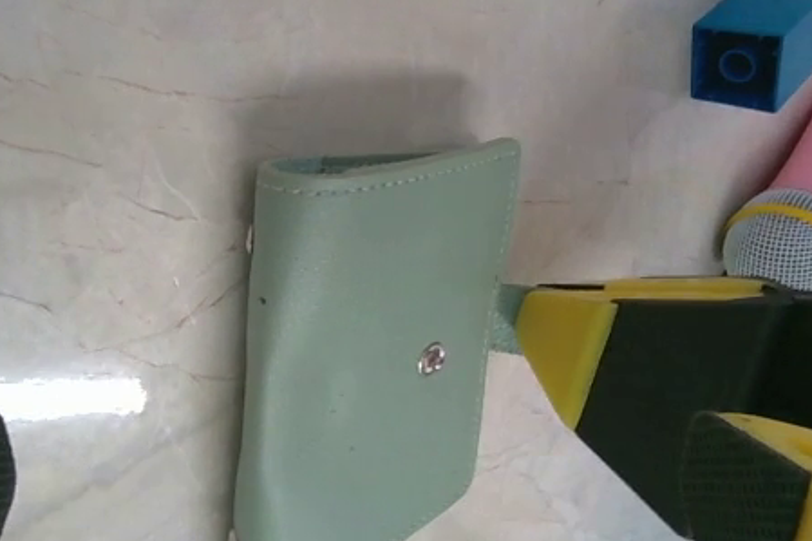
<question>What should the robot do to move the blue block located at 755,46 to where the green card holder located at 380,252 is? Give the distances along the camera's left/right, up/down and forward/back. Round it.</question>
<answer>6 inches left, then 3 inches down, then 4 inches back</answer>
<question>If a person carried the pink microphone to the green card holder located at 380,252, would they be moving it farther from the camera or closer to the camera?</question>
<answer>closer</answer>
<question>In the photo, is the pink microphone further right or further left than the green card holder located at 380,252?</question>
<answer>right</answer>
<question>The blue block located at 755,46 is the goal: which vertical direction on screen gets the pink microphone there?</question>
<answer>up</answer>
